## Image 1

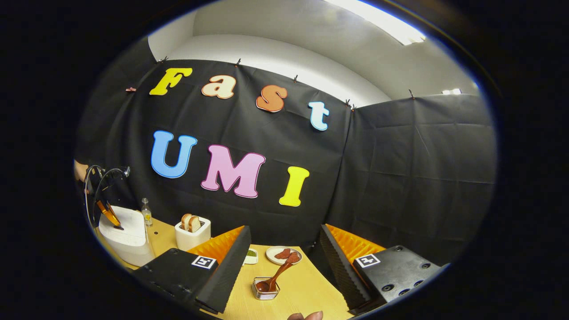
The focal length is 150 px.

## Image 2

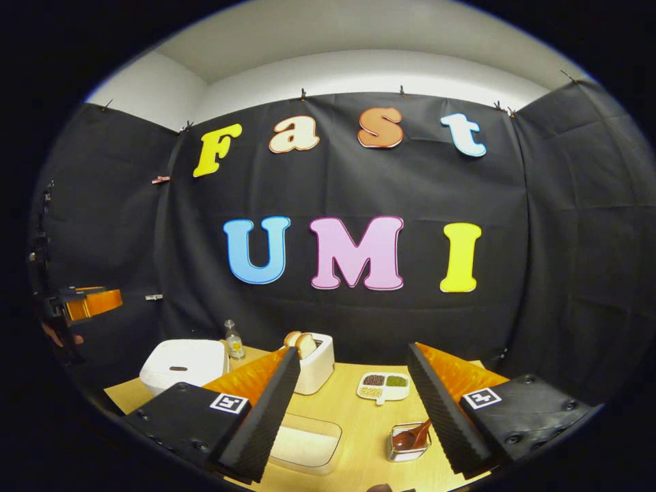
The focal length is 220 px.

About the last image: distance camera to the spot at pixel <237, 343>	72.6 cm
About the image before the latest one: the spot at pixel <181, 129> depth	70.1 cm
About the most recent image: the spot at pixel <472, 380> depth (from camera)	7.0 cm
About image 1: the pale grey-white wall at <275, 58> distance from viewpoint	100.6 cm
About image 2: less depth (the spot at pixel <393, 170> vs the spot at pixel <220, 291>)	The spot at pixel <393, 170>
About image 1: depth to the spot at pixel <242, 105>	84.4 cm
